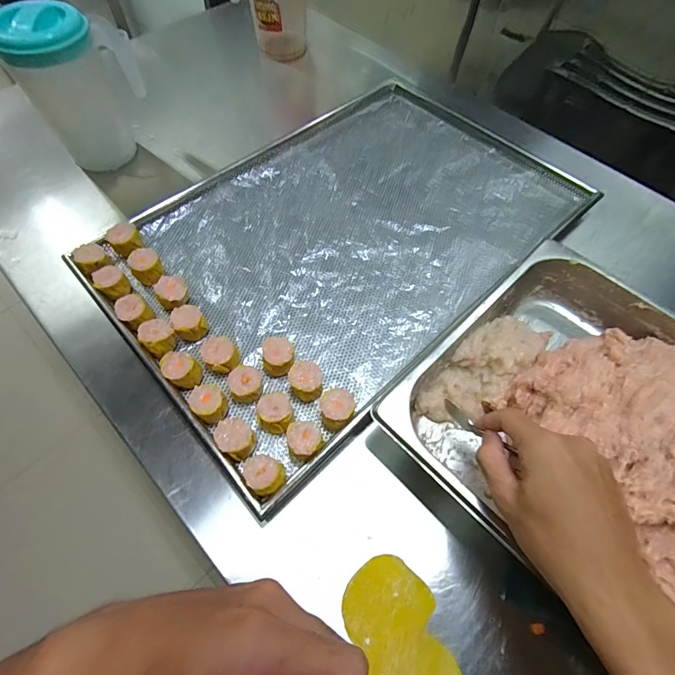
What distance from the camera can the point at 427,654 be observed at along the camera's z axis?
0.330 m

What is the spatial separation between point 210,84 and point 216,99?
6.2 cm

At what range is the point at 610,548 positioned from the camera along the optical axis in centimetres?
24.6

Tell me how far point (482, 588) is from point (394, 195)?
0.510m

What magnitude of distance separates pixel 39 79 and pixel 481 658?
81.8 centimetres

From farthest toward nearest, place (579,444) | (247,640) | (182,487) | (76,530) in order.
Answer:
(76,530)
(182,487)
(579,444)
(247,640)

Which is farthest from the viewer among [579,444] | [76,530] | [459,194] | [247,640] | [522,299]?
[76,530]

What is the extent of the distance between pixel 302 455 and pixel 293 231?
0.324 m

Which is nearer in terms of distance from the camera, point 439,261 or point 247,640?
point 247,640

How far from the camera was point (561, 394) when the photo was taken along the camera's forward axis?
376 mm

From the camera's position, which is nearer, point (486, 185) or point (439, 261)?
point (439, 261)

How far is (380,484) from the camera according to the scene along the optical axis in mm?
565

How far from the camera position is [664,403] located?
1.130 ft

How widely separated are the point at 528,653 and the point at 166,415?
0.411 metres

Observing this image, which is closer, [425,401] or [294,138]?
[425,401]

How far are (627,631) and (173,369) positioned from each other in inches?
16.44

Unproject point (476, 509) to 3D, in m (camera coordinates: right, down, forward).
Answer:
(0.116, 0.144, 0.326)

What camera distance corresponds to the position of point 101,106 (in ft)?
1.901

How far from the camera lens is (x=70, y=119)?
56.0cm

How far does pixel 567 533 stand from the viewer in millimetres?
252

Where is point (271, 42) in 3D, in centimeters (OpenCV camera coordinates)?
(-13.3, -59.3, 78.2)

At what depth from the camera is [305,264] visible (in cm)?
53.0

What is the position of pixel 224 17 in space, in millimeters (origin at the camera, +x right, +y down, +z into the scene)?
(-473, -1346, 1635)
